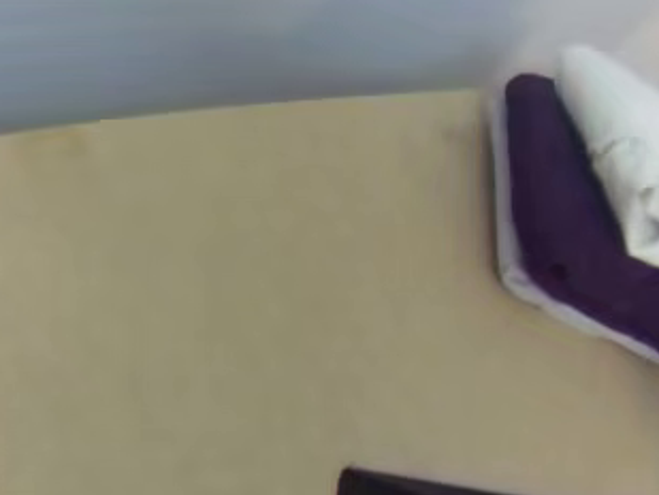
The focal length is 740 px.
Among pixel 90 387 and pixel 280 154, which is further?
pixel 280 154

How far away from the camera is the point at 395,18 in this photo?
68.7cm

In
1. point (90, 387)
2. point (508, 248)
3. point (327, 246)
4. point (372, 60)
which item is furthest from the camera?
point (372, 60)

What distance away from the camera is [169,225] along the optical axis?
15.45 inches

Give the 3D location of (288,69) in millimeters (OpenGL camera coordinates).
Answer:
(-33, 169, -688)

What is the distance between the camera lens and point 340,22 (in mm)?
652

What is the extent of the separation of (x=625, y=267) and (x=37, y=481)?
14.95 inches

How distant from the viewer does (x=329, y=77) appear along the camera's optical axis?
0.736 meters

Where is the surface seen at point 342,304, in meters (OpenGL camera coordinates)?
(0.008, -0.033, -0.431)

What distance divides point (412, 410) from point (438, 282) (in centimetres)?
9.3

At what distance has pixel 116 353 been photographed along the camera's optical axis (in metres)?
0.343

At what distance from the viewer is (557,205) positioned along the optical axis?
1.504ft

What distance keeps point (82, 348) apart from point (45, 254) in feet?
0.172

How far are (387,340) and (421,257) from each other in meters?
0.072

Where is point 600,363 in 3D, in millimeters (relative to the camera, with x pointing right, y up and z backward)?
(215, -84, -542)

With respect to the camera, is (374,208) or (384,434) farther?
(374,208)

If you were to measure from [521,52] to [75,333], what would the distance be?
28.41 inches

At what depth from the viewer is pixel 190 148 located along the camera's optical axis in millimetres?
426

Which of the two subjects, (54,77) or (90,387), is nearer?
(90,387)

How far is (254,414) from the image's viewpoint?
369mm

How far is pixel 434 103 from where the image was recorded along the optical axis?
1.870ft

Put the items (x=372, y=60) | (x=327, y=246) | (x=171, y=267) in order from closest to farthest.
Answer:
1. (x=171, y=267)
2. (x=327, y=246)
3. (x=372, y=60)

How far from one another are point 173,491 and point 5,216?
0.162 meters
